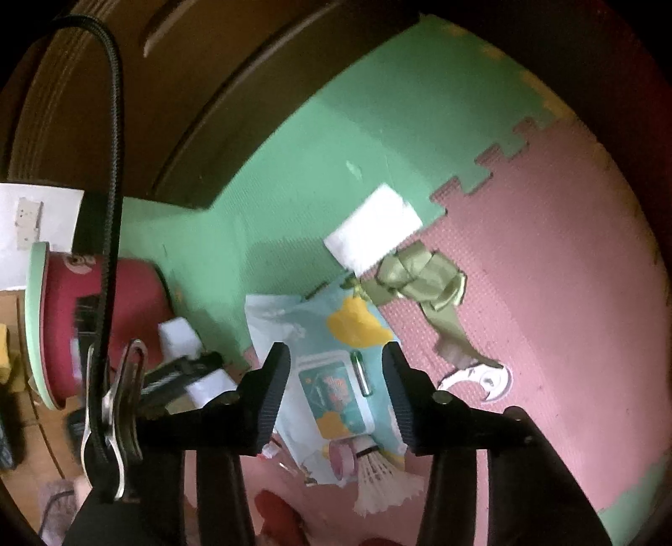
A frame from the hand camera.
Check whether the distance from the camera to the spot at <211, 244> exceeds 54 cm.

no

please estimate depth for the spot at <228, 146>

~24.4 cm

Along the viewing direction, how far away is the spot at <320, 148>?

~25.5 cm

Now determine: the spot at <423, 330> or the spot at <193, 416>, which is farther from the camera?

the spot at <423, 330>

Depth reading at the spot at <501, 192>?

~18.9 cm

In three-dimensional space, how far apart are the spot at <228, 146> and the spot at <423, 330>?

~28.5 cm

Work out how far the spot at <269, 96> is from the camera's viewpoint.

~21.4 cm

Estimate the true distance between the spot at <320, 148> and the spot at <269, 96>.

~8.4 cm

